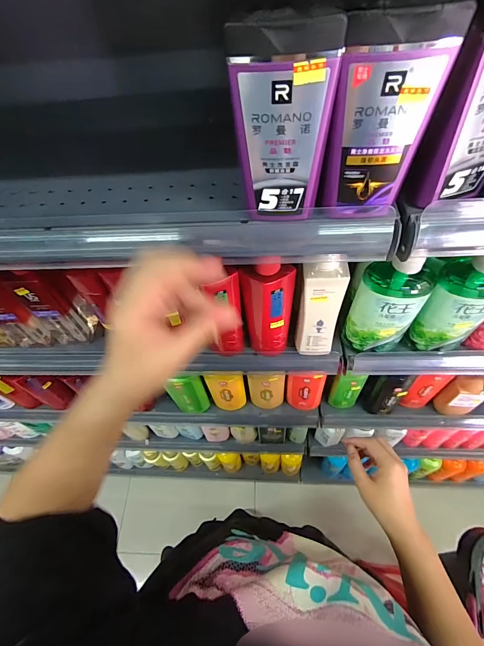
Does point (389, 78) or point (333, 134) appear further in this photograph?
point (333, 134)

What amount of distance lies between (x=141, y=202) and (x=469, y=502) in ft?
6.041

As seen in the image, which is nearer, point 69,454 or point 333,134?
point 333,134

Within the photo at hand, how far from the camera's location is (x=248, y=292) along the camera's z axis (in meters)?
0.462

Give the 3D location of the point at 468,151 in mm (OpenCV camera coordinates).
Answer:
(191, -145, 265)

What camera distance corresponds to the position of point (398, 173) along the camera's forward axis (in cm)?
27.2

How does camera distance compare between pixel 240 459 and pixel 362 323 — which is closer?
pixel 362 323

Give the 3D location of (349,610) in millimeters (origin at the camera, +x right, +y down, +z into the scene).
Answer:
(93, 250, 274)

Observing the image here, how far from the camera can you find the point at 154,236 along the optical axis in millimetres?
330

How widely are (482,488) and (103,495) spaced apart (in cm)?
167.4

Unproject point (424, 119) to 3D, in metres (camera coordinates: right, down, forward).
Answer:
(0.138, -0.154, 0.238)

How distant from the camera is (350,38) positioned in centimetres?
20.1

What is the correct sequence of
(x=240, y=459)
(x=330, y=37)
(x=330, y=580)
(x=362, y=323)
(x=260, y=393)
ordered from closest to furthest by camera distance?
(x=330, y=37) < (x=330, y=580) < (x=362, y=323) < (x=260, y=393) < (x=240, y=459)

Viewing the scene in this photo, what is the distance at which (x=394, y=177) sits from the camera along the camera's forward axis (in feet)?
0.901

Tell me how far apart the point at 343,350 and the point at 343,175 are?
0.343 meters

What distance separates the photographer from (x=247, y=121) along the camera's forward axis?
244 millimetres

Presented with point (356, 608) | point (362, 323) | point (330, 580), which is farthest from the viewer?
point (362, 323)

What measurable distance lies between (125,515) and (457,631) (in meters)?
1.367

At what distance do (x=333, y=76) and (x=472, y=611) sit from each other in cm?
79.3

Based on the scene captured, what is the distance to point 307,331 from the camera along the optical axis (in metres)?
0.491

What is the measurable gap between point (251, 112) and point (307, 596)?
1.372ft

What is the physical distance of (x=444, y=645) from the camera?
36.6cm

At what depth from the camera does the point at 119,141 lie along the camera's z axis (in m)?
0.428
